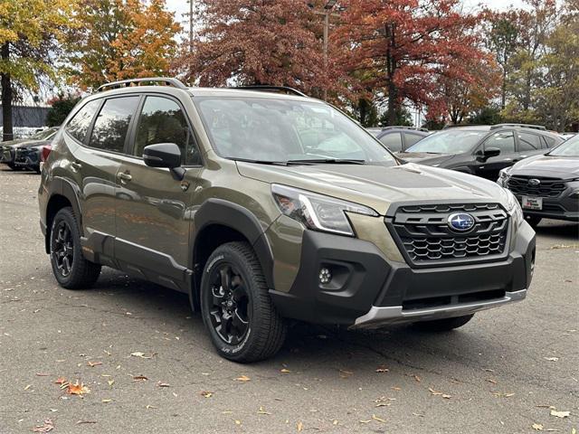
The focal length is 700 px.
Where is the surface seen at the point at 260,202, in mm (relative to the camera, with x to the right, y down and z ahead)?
(-178, -85, 4273)

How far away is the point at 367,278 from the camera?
154 inches

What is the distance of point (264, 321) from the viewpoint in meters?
4.22

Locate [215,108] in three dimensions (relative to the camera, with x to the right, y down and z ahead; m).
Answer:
(-0.54, -0.80, 5.19)

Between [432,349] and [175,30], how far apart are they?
35.5 metres

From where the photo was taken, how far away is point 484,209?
14.2 feet

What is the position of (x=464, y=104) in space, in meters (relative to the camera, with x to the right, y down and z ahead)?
(12.34, -7.94, 49.66)

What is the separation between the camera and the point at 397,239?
3.97 meters

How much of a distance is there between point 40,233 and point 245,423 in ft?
23.0

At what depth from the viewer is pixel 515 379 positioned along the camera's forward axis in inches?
173

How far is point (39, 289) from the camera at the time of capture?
646 cm

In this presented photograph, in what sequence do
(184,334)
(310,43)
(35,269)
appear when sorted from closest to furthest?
(184,334)
(35,269)
(310,43)

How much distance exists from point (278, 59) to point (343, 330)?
2468 cm

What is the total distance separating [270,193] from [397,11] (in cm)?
2578

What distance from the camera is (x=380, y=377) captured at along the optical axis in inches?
171

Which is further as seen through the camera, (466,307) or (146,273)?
(146,273)

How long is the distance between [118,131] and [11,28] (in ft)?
83.6

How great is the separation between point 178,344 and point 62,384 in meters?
0.96

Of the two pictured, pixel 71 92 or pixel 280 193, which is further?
pixel 71 92

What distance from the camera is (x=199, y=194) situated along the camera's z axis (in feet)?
15.5

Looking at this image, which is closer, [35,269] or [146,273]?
[146,273]

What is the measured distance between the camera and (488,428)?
3641 millimetres

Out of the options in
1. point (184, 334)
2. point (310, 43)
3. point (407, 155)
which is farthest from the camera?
point (310, 43)
